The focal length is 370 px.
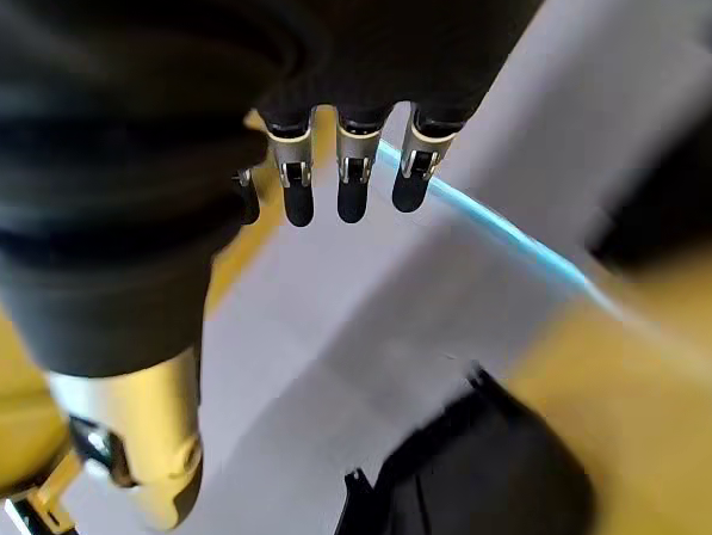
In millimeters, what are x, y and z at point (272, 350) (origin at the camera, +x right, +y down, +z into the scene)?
(-170, 168, 749)

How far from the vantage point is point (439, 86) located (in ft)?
0.279

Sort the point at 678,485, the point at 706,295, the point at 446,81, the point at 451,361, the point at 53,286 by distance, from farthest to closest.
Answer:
the point at 451,361 > the point at 706,295 > the point at 678,485 > the point at 446,81 > the point at 53,286

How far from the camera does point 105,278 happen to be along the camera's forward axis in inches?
2.16

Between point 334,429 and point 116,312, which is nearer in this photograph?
point 116,312

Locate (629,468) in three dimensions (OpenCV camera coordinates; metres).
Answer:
(0.133, 0.098, 0.187)

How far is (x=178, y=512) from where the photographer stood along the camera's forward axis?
0.085 metres

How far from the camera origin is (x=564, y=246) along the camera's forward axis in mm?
646

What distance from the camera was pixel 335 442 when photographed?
0.699m

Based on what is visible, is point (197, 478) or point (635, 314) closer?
point (197, 478)

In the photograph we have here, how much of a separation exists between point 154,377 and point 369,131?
0.127m

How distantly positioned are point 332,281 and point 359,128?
23.26 inches

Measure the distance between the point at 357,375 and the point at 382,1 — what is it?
27.25 inches

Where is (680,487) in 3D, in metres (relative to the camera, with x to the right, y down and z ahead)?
(0.144, 0.098, 0.169)

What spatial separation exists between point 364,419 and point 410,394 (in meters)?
0.100

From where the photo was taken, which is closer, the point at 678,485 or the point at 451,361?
the point at 678,485

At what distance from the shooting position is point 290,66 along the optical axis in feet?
0.207

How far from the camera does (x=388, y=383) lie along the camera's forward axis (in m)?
0.696

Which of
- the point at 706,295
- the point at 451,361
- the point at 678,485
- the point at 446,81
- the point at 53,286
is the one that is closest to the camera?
the point at 53,286

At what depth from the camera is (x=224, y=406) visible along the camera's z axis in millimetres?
753

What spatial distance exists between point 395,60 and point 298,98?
2.2 cm

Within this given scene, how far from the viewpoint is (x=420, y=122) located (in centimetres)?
13.9

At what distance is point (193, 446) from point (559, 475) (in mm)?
187
